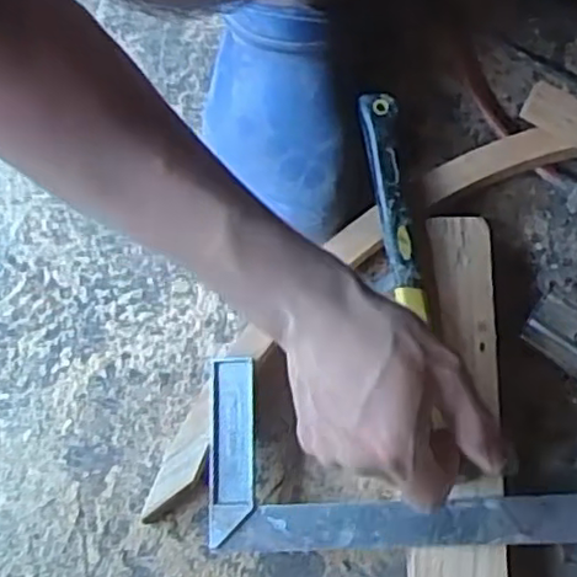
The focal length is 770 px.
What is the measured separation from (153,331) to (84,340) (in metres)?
0.05

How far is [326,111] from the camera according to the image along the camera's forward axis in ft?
1.73

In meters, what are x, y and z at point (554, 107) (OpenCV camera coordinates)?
(0.176, -0.119, 0.502)

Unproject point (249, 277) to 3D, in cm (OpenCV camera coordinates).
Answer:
(-1.8, -0.5, 37.6)

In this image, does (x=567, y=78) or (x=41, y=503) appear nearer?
(x=41, y=503)

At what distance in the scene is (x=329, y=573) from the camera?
500mm

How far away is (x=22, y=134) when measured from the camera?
0.34 meters

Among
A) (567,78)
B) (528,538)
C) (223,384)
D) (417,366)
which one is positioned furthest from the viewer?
(567,78)

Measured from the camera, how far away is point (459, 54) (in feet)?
1.96

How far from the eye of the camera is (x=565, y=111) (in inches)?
19.77

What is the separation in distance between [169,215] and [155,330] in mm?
201

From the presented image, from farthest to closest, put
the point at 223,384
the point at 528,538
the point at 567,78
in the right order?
the point at 567,78, the point at 223,384, the point at 528,538

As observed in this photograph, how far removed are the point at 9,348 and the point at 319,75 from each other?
0.28 m

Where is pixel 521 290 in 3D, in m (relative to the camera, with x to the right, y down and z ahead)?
(0.169, 0.002, 0.547)

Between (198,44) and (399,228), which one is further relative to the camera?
(198,44)

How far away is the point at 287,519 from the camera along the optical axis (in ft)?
1.57

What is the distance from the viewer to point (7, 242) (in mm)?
581

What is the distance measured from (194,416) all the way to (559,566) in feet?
0.86

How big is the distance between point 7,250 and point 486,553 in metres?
0.39

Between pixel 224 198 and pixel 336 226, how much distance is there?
167 mm

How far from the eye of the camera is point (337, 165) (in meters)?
0.53

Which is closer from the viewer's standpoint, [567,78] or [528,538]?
[528,538]

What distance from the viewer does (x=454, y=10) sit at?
60.2 cm
